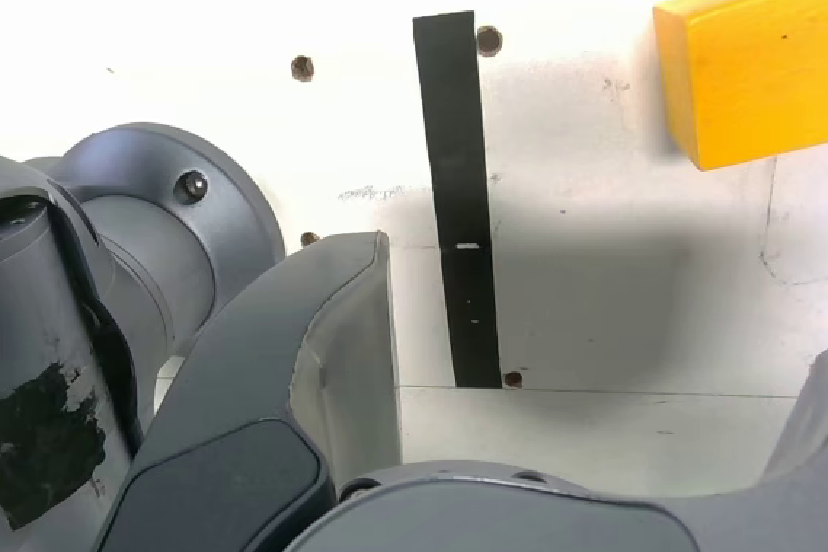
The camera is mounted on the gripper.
Q1. Which of the narrow black strip and the yellow cube is at the front, depth-wise?
A1. the yellow cube

Q2. I'd like to know the width of the narrow black strip. Round it.
A2. Close to 0.02 m.

Q3. Check the length of the narrow black strip. Round it.
A3. My estimate is 0.15 m.

